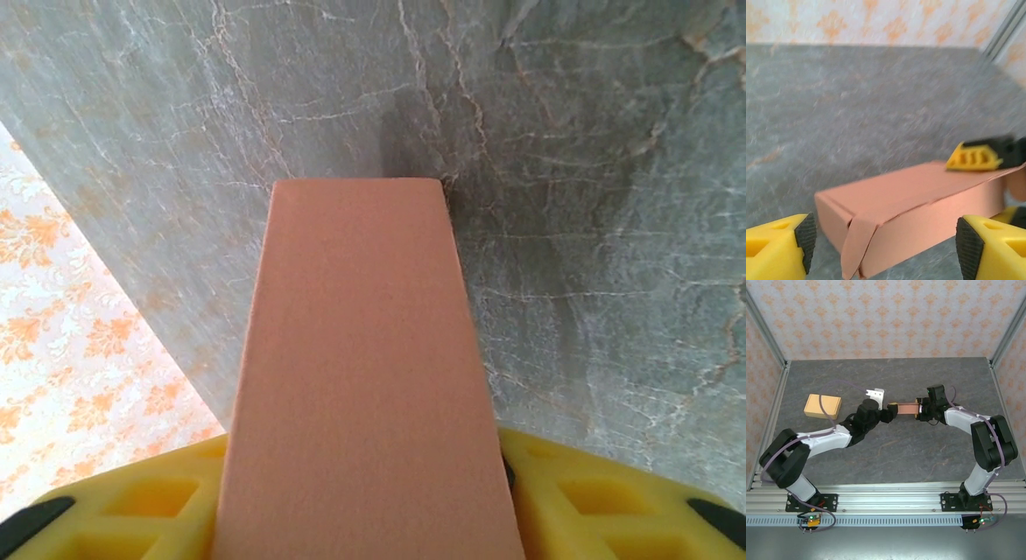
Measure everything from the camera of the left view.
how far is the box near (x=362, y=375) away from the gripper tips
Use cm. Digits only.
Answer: 2.7
